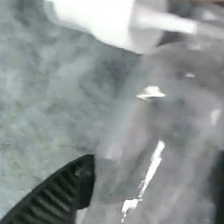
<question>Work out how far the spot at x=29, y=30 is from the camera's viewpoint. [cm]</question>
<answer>Around 15.8 cm.</answer>
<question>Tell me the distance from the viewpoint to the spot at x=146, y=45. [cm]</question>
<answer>Approximately 12.7 cm.</answer>
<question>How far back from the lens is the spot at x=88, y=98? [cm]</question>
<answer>About 15.7 cm.</answer>
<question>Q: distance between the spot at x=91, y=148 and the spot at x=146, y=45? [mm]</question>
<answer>Just about 59 mm.</answer>
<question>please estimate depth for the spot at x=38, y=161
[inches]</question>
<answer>Estimated at 6.8 in.</answer>
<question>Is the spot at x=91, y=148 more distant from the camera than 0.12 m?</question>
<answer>yes</answer>
